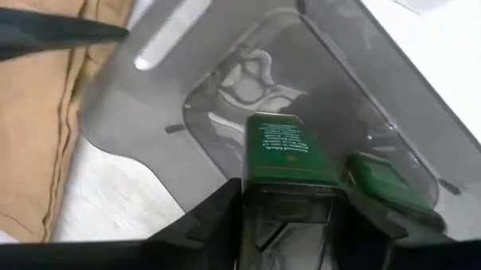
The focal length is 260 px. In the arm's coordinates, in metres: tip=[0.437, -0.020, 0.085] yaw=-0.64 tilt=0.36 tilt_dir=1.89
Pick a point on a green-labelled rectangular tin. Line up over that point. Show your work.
Green-labelled rectangular tin: at (284, 162)
Spot straight below the gripper: (285, 188)
Error right in the picture: about 0.003 m
Error up in the picture: about 0.015 m
Picture right, in the arm's axes = (cos(yaw), sin(yaw)) = (cos(-0.64), sin(-0.64)) = (0.802, -0.597)
Picture up, in the arm's axes = (-sin(yaw), cos(yaw)) = (0.597, 0.802)
Move = error right * picture right + error up * picture up = 0.003 * (0.802, -0.597) + 0.015 * (0.597, 0.802) = (0.011, 0.010) m
Target = tip + move = (0.437, -0.020) + (0.011, 0.010) = (0.448, -0.010) m
Length of the move = sqrt(0.011^2 + 0.010^2) = 0.015 m
Lined up to begin with (within 0.02 m)? 0.015 < 0.02, so yes
